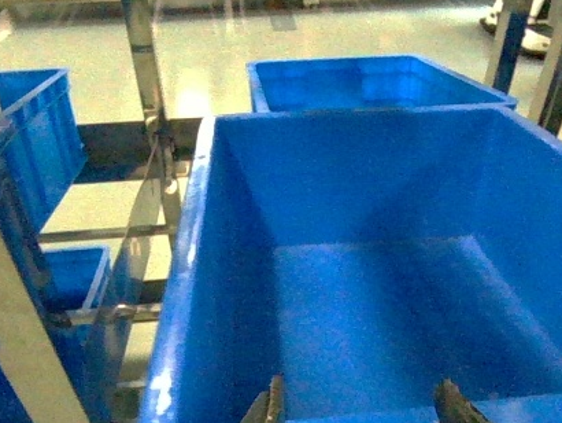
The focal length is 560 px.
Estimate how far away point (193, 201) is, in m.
0.437
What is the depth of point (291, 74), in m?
1.009
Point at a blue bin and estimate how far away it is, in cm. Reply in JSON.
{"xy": [373, 81], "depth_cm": 103.6}
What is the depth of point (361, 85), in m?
1.036
